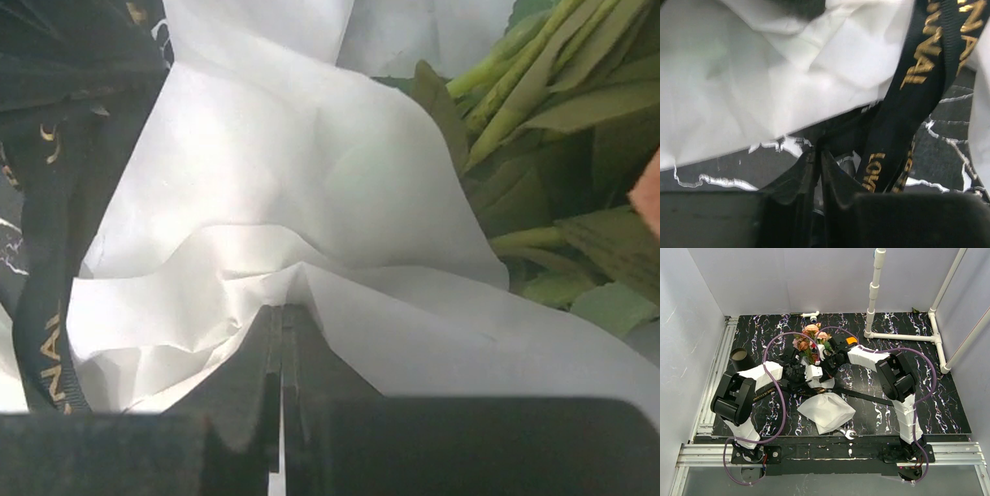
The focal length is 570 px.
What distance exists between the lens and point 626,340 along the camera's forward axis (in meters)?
0.12

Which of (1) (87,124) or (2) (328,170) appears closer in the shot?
(2) (328,170)

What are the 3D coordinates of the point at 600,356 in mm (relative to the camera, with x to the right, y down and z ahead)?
(51, 20, 110)

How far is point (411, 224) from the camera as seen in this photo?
0.12 metres

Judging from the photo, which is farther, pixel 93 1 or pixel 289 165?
pixel 93 1

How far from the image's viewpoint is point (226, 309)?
0.14m

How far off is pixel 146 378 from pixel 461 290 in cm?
8.5

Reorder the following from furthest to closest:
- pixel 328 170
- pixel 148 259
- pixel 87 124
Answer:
pixel 87 124 > pixel 148 259 > pixel 328 170

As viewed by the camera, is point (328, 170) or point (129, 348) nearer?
point (328, 170)

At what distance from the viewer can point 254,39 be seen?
121 millimetres

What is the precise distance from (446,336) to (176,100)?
8.0 cm

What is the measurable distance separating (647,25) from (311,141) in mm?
66

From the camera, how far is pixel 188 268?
138mm

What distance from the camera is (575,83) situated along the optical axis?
108mm

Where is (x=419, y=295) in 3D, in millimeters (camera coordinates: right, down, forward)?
(18, 9, 115)

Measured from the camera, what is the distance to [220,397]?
0.274 ft

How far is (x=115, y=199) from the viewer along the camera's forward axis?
14.0 cm

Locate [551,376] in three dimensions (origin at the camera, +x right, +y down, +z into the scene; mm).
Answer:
(41, 24, 107)

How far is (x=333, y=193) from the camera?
0.393 feet

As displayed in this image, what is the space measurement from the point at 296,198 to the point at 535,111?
0.05 meters

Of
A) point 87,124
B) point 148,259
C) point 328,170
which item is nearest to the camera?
point 328,170

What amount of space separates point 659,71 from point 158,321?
0.12 m

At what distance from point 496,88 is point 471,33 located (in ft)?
0.06
